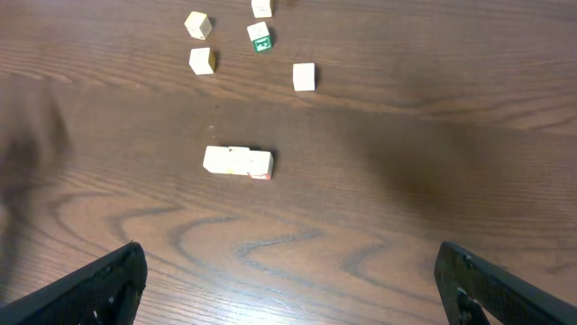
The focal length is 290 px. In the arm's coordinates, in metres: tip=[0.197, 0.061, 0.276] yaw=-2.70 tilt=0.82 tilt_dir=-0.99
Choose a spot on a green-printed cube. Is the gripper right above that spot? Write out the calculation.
Green-printed cube: at (259, 35)
Spot straight below the gripper: (319, 275)
Gap right in the picture ≈ -0.080 m
Gap up in the picture ≈ 0.350 m
Picture right, in the arm's axes = (cos(yaw), sin(yaw)) = (cos(-2.70), sin(-2.70)) = (-0.904, -0.427)
Picture up, in the arm's axes = (-sin(yaw), cos(yaw)) = (0.427, -0.904)
Move = gap right · picture right + gap up · picture up = -0.080 · (-0.904, -0.427) + 0.350 · (0.427, -0.904) = (0.222, -0.282) m
New position = tip + move = (0.197, 0.061) + (0.222, -0.282) = (0.419, -0.221) m
Length of the move = √(0.222² + (-0.282)²) = 0.359 m
Lined up (within 0.02 m)? 0.359 ≥ 0.02, so no
